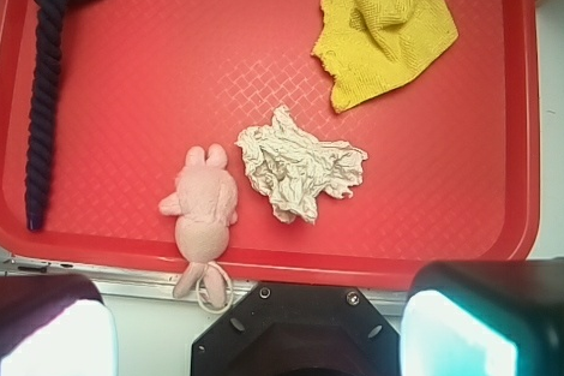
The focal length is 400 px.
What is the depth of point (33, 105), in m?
0.289
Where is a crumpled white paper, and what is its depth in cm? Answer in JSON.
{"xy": [299, 165], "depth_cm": 26.0}
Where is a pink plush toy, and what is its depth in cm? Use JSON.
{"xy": [204, 212], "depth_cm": 24.9}
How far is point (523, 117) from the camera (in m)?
0.277
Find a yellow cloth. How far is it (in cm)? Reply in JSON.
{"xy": [383, 13], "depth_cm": 28.4}
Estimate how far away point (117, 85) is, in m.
0.305
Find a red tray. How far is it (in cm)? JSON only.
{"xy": [239, 43], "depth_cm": 30.3}
